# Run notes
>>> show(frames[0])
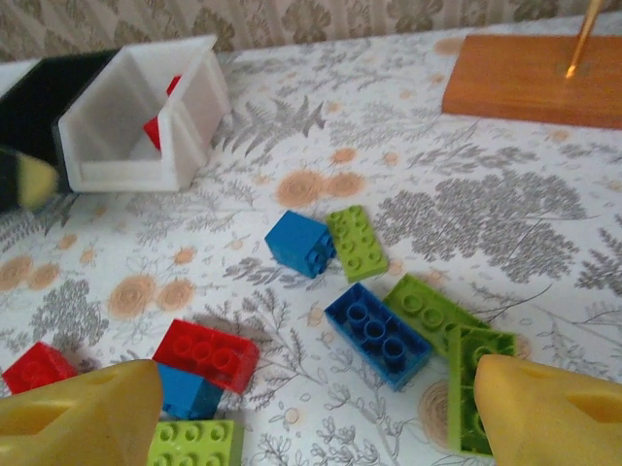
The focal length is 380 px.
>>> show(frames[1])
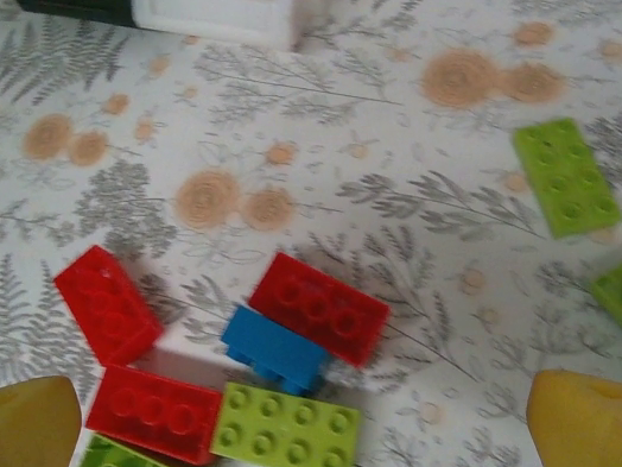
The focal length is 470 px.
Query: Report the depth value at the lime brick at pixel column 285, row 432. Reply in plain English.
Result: The lime brick at pixel column 285, row 432 sits about 20.6 centimetres away.
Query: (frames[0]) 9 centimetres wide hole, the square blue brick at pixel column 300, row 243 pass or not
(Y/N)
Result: Y.
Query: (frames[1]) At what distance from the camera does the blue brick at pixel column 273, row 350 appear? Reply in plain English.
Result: Estimated at 21.0 centimetres.
